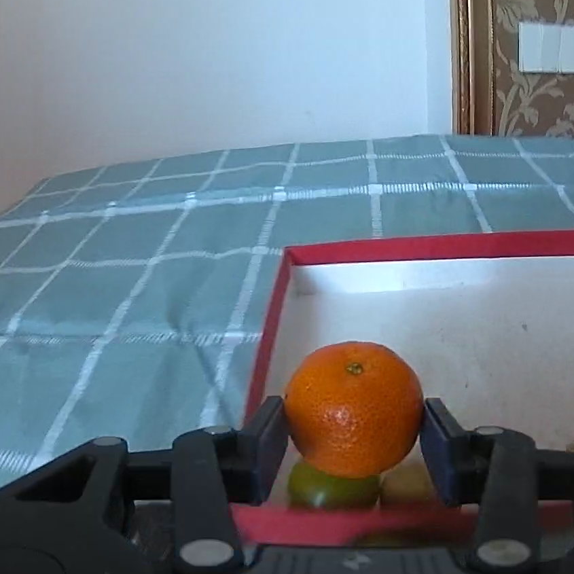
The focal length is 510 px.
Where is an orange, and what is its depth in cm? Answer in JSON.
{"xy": [352, 401], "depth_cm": 12.6}
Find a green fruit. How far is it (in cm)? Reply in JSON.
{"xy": [310, 488], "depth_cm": 16.1}
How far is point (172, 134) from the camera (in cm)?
74.5
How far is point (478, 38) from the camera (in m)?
0.71
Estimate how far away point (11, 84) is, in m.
0.62
